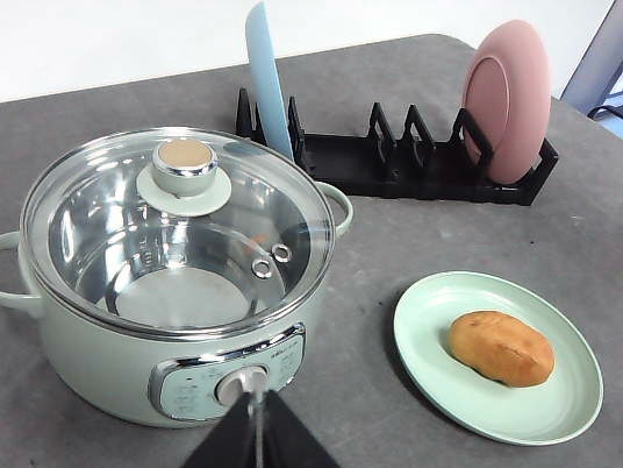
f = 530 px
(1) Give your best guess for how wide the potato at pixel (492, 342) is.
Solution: 6.1 cm
